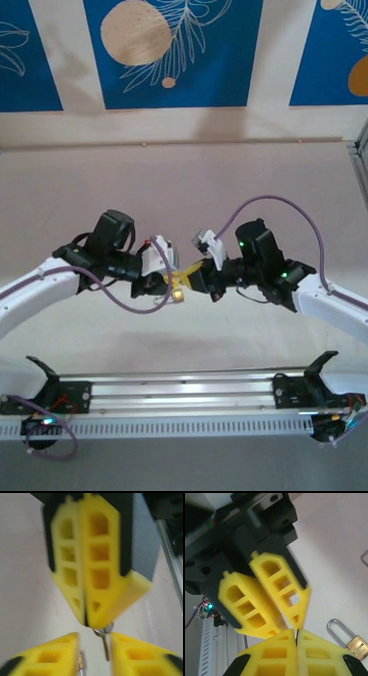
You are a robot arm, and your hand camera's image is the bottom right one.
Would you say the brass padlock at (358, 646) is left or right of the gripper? Right
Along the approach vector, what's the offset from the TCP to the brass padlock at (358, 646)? 8 cm
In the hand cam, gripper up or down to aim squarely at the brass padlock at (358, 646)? Down
